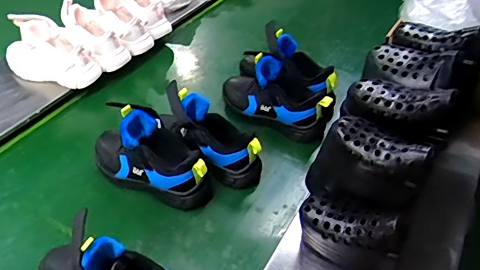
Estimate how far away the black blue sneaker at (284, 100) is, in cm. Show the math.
Opposite edges: (227, 79), (326, 125)
True size across the line of sight ≈ 22.9 cm
Size in the image = √((326 − 227)² + (125 − 79)²) = 109 px
Focal length ≈ 420 px
Depth = focal length × true size ÷ size in the image = 420 × 22.9 ÷ 109 = 88.2 cm
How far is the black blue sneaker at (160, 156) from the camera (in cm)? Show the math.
Opposite edges: (95, 143), (212, 189)
True size across the line of sight ≈ 22.0 cm
Size in the image = √((212 − 95)² + (189 − 143)²) = 126 px
Depth = focal length × true size ÷ size in the image = 420 × 22.0 ÷ 126 = 73.3 cm
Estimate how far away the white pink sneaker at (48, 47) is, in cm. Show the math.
Opposite edges: (5, 53), (102, 72)
True size across the line of sight ≈ 22.2 cm
Size in the image = √((102 − 5)² + (72 − 53)²) = 99 px
Depth = focal length × true size ÷ size in the image = 420 × 22.2 ÷ 99 = 94.2 cm
